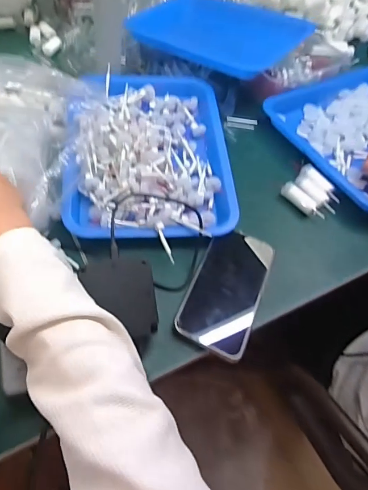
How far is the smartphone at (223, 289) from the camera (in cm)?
43.7
